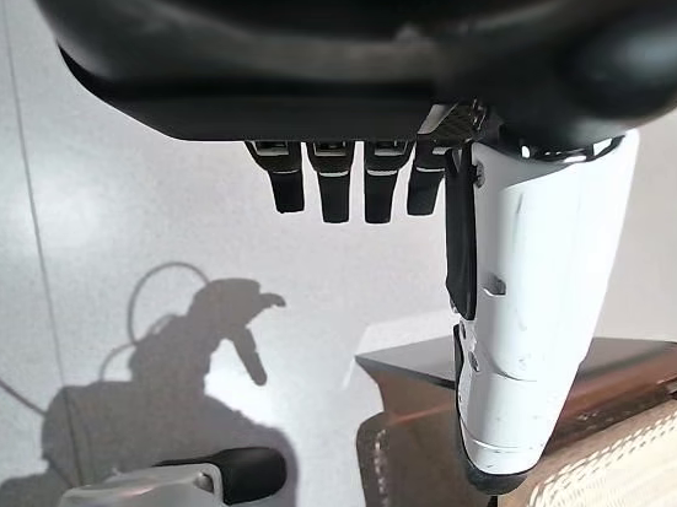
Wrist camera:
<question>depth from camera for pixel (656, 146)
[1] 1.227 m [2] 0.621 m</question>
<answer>1</answer>
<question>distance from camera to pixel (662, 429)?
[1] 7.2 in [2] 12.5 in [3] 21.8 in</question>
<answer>2</answer>
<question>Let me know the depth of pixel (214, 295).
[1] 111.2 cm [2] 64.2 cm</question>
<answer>2</answer>
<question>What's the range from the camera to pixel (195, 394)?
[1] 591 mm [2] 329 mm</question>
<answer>1</answer>
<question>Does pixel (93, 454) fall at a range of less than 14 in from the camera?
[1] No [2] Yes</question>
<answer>1</answer>
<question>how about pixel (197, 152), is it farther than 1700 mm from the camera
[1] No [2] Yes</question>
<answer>1</answer>
